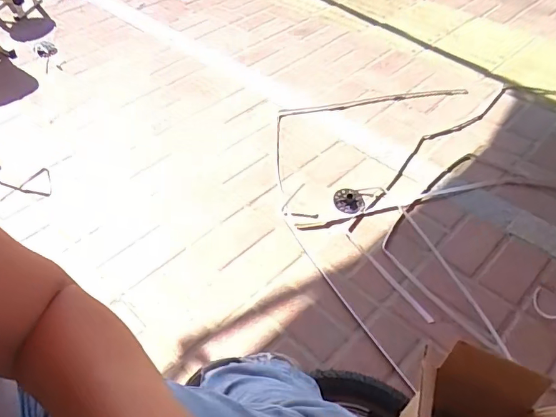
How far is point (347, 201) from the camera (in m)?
1.14
